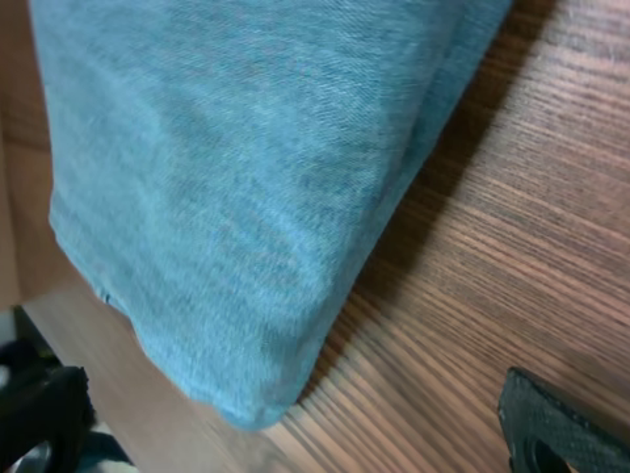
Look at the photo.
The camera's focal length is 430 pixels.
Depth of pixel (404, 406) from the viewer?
15.1 centimeters

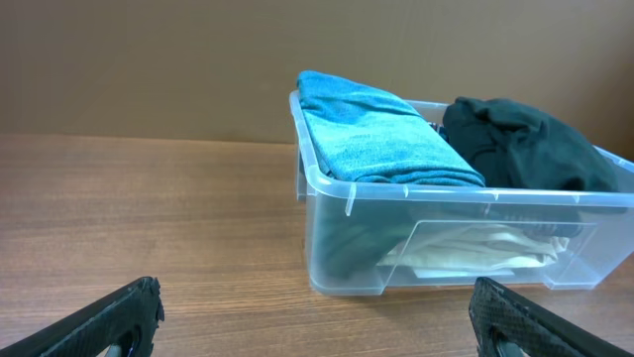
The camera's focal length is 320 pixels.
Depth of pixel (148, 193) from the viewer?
43.0 centimeters

